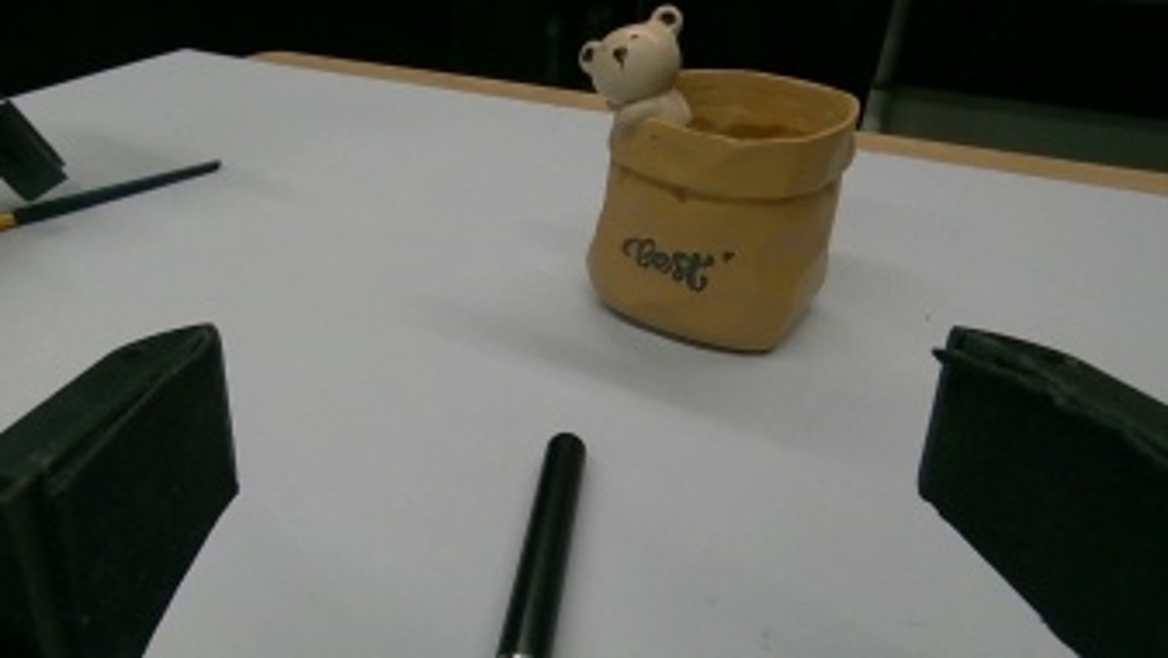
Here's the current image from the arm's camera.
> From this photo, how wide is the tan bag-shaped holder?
7 centimeters
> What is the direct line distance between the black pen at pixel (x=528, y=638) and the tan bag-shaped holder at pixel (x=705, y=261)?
13 centimeters
